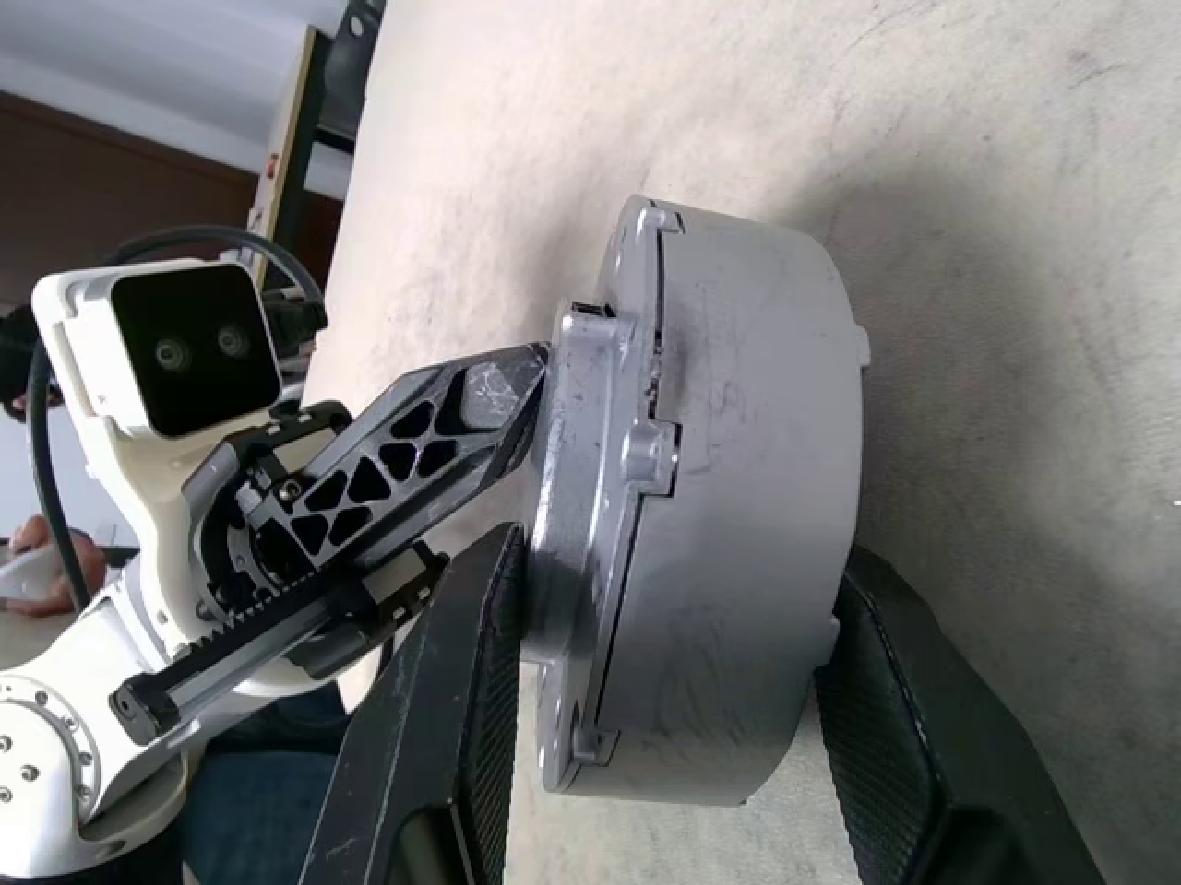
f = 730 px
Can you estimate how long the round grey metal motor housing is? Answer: ~7.2 cm
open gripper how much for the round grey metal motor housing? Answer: ~3.4 cm
